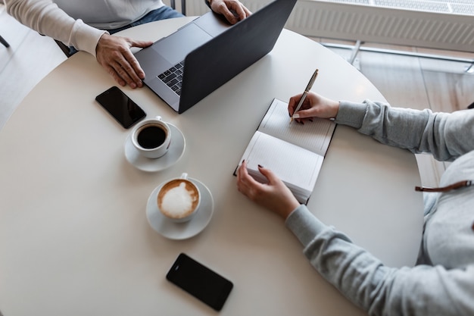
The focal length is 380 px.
Side to side, the width of the white saucer at (184, 226) is about 5.6 in.
In this photo, of the gold pen at (305, 92) and the white saucer at (184, 226), the one closer to the camera is the white saucer.
Looking through the camera, the second black smartphone at (200, 281) is about 30.1 in away.
The estimated length of the gold pen at (305, 92) is 5.8 in.
Relative to the camera, the lined notebook page at (283, 162) sits at a depth of 35.5 in.
The width of the second black smartphone at (200, 281) is 2.4 in.
A ruler laid along the second black smartphone at (200, 281) would read about 5.0 in.
